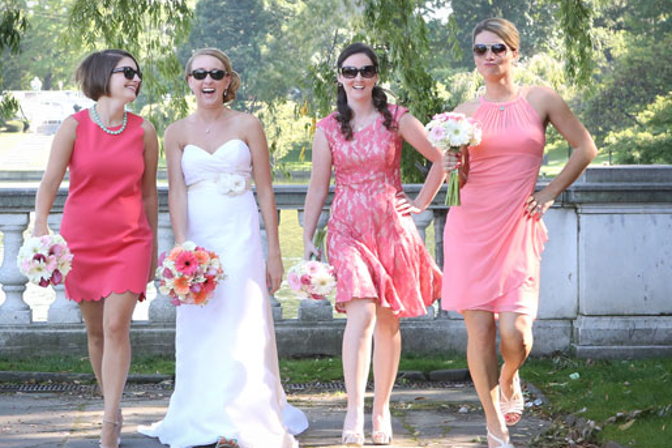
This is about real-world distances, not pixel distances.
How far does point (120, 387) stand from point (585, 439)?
2.40 metres

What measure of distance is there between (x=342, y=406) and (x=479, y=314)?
101 inches

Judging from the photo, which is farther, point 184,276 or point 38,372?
point 38,372

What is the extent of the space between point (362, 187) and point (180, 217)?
37.6 inches

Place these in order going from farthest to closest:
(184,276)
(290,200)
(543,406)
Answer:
(290,200)
(543,406)
(184,276)

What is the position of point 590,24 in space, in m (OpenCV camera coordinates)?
(2.60, -2.04, 22.70)

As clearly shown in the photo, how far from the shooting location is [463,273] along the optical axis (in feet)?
36.2

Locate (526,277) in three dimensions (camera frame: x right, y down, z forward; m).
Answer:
(0.93, 0.26, 10.85)

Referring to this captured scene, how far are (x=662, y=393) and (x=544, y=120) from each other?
2279 mm

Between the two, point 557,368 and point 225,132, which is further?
point 557,368

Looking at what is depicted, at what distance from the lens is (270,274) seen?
1165cm

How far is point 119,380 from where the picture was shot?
1068 cm

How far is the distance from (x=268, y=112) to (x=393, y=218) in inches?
1027

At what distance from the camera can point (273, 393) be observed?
11255 mm

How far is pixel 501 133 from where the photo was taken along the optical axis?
10.8 metres

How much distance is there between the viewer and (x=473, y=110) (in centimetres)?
1122

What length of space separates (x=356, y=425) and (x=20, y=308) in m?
5.08

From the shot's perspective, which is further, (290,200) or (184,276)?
(290,200)

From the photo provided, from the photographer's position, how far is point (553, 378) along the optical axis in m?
14.5

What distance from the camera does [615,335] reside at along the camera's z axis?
50.9 feet

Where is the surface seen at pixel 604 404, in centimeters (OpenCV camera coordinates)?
(149, 100, 1235)

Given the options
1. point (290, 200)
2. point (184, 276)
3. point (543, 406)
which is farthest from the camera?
point (290, 200)

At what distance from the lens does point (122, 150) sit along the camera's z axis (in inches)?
428
